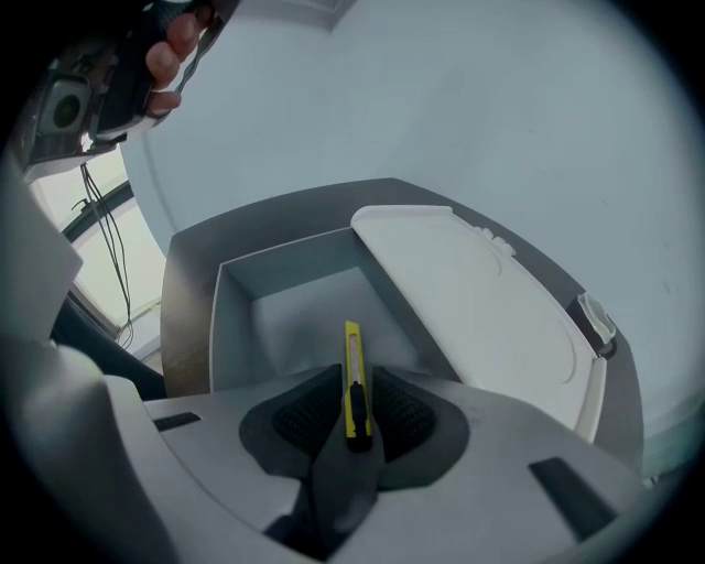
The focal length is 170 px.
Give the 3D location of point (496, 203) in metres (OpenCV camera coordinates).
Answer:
(0.524, -0.297, 0.472)

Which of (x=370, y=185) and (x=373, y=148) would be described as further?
(x=373, y=148)

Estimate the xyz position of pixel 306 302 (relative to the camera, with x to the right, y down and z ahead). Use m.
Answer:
(-0.056, 0.022, 0.190)

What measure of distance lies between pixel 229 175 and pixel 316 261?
0.560m

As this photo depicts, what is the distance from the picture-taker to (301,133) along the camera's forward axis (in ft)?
1.565

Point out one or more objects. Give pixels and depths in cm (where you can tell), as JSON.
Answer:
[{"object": "yellow utility knife", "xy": [353, 380]}, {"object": "open box", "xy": [289, 314], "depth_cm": 17.9}]

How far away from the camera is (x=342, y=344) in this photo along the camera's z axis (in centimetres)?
16.1

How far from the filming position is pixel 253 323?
0.169 meters

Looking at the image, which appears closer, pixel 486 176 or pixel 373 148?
pixel 486 176

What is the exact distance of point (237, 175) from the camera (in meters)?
0.445

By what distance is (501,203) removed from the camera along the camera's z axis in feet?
1.498

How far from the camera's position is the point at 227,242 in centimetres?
26.7

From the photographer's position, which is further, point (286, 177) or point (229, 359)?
point (286, 177)

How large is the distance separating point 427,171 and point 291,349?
80.9cm

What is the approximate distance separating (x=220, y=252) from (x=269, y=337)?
0.666 feet

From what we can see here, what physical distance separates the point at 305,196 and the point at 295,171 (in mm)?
244

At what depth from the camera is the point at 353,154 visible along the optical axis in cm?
64.6

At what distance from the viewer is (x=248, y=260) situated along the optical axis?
148 mm
